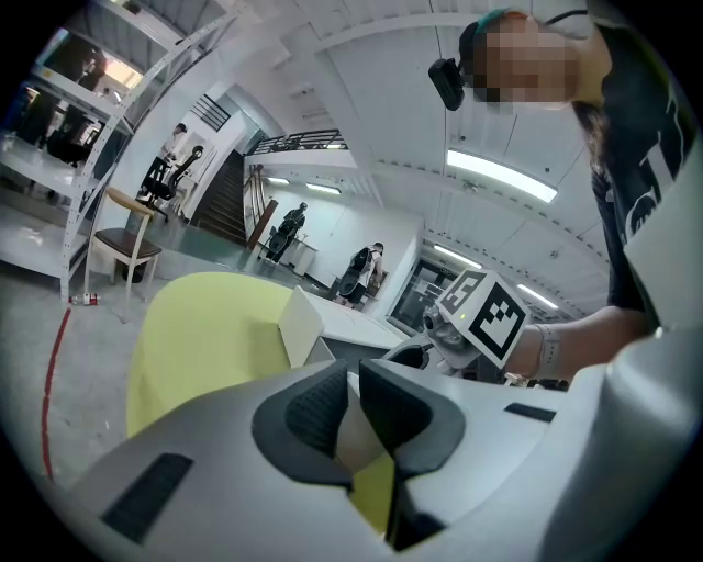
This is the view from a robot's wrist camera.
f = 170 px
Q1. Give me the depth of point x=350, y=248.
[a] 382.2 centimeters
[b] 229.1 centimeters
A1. [a] 382.2 centimeters

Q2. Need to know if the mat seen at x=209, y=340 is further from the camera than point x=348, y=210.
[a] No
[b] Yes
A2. [a] No

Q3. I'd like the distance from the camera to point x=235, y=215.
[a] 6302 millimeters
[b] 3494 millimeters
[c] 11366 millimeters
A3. [b] 3494 millimeters

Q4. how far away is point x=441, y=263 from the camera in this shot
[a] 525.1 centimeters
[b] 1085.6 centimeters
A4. [a] 525.1 centimeters

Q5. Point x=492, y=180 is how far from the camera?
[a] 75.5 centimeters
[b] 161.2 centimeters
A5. [b] 161.2 centimeters

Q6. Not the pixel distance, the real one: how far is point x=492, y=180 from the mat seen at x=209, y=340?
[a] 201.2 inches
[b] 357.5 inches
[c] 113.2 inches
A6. [c] 113.2 inches

